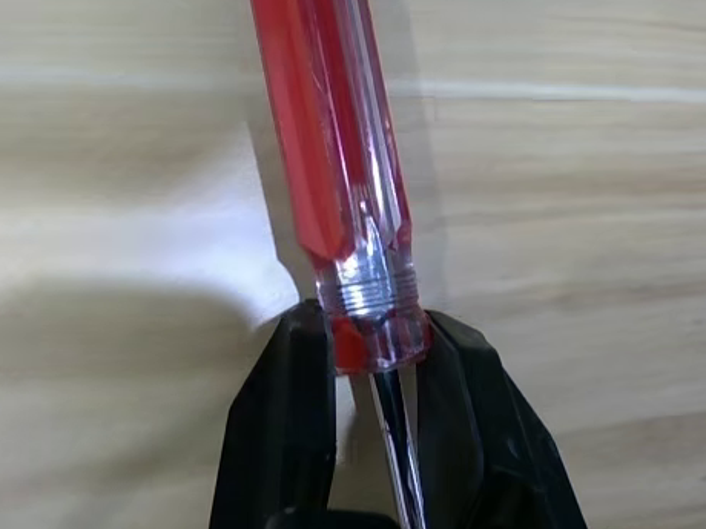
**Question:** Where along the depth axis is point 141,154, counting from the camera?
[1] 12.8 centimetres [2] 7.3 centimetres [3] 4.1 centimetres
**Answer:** [1]

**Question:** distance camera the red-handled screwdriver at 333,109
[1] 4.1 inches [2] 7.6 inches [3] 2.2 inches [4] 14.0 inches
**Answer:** [1]

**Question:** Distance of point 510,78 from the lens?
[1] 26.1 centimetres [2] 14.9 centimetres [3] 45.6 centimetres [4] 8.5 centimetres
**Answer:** [2]

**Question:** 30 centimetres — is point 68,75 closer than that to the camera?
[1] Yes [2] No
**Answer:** [1]

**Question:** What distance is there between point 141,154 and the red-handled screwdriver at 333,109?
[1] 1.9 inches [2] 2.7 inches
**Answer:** [1]

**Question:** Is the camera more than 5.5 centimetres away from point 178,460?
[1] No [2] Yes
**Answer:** [2]

